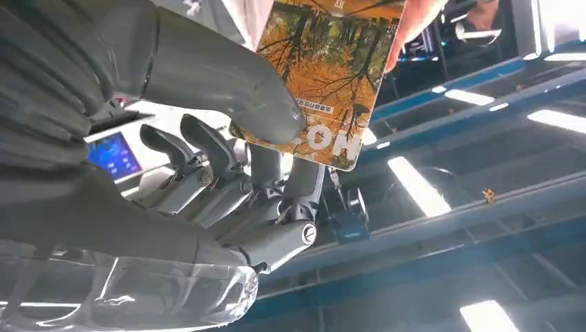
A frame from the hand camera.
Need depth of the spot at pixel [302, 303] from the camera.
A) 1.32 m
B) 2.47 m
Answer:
B
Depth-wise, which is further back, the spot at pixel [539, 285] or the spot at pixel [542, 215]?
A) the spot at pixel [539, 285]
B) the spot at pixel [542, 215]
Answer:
B
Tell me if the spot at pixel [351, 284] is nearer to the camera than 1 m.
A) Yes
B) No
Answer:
B
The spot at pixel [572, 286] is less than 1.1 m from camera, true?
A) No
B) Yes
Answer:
A
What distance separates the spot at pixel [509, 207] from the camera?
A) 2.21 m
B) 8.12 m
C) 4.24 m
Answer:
A
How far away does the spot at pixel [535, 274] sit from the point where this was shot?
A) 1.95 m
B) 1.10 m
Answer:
A
